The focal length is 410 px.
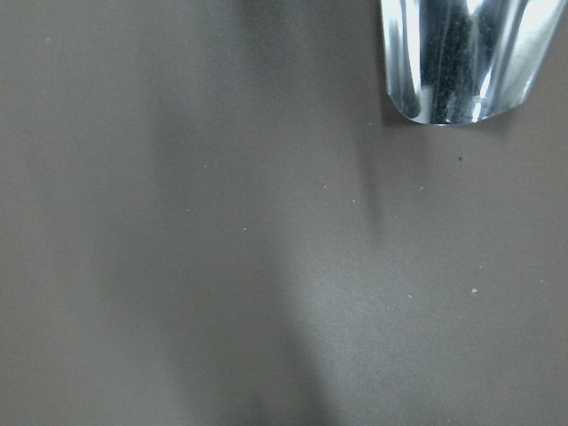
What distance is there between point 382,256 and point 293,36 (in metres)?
0.14

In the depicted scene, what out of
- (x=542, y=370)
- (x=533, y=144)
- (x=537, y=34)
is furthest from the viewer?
(x=542, y=370)

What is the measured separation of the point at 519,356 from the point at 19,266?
322 mm

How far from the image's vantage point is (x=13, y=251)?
264mm

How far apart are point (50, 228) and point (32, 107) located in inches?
2.94

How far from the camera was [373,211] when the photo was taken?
245 millimetres

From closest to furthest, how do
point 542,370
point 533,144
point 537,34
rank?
point 537,34 < point 533,144 < point 542,370

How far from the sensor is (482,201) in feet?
0.79

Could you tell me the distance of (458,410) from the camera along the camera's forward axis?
26.2 cm

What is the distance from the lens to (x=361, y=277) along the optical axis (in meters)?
0.25

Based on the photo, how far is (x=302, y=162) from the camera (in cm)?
24.3

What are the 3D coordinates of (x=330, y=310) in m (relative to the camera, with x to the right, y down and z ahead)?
(0.028, 0.062, 0.257)

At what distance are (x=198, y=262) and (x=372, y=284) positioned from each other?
4.29 inches

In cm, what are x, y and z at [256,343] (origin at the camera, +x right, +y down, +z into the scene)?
(-1.9, 8.4, 26.3)

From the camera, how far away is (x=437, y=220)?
244mm

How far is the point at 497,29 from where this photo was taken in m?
0.20

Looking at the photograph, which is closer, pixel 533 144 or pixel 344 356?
pixel 533 144

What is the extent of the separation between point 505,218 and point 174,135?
0.663ft

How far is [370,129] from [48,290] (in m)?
0.23

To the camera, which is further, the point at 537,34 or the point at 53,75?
the point at 53,75

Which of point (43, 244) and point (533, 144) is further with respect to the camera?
point (43, 244)

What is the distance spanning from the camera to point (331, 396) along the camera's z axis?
0.27 m

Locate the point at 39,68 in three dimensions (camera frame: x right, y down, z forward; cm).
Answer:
(-14.6, -8.5, 24.4)
